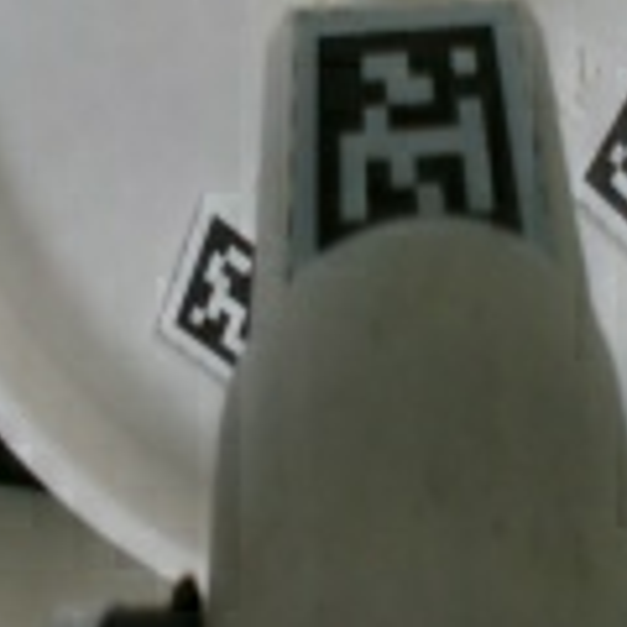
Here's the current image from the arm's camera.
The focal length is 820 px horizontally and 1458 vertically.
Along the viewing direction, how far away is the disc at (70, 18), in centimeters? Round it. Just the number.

15

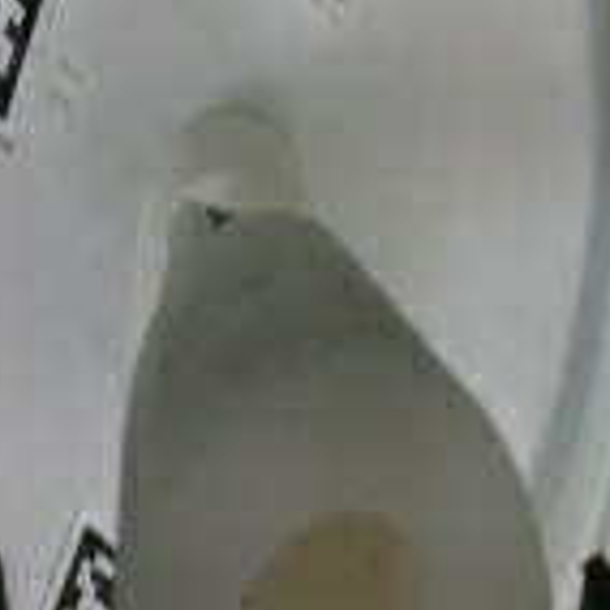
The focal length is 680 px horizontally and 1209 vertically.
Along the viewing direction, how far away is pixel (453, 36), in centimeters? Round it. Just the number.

15

